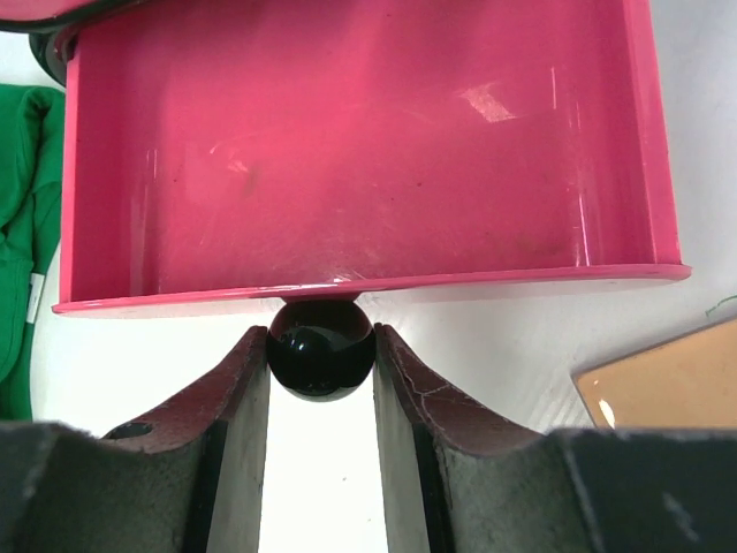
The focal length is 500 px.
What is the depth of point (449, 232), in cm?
15.2
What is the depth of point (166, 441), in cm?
6.5
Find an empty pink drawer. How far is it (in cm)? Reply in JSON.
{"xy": [359, 150], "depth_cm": 16.4}
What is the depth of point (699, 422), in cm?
17.6
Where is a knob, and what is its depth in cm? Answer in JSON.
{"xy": [320, 343], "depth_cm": 13.0}
